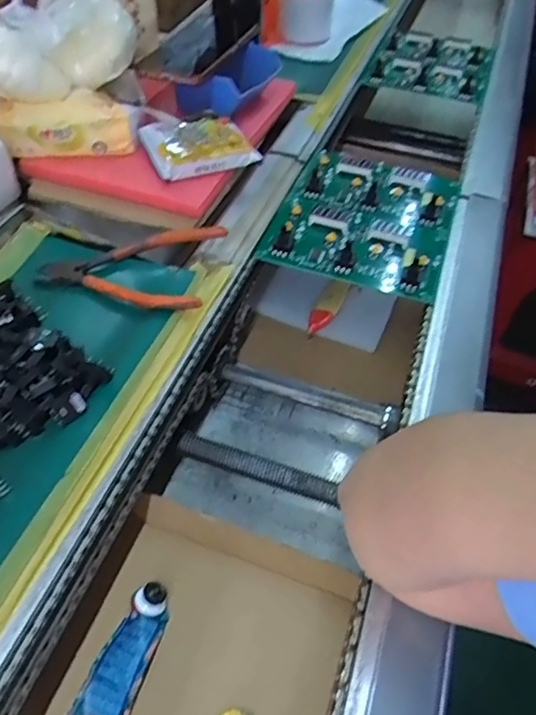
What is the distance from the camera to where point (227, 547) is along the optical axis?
42.1 centimetres

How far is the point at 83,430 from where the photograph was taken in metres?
0.370

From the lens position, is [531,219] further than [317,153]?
Yes

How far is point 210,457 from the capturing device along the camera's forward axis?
1.479 feet

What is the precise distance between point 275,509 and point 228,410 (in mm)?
111

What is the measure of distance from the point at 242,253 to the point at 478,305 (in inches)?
8.29

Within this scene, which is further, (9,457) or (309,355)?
(309,355)

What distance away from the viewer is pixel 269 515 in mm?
454

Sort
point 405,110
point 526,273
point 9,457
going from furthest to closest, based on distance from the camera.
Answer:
point 526,273
point 405,110
point 9,457

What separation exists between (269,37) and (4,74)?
0.477 metres

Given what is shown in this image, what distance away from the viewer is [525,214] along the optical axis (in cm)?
107.7

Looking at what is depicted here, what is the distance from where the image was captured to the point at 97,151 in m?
0.549

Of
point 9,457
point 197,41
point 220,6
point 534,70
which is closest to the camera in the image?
point 9,457

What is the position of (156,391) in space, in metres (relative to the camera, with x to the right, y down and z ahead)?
(-0.082, 0.025, 0.400)

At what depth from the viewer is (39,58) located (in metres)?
0.501

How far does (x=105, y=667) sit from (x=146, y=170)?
16.76 inches

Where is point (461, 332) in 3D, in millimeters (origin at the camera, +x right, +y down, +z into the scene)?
(155, -20, 440)

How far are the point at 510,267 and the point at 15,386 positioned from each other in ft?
3.555

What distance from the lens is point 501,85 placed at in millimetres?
780

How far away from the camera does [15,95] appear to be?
0.510 meters

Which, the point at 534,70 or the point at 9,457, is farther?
the point at 534,70

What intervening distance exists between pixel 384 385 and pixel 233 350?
17.2 cm

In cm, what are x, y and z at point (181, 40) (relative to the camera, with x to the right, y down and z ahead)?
(-16.9, -61.9, 107.0)
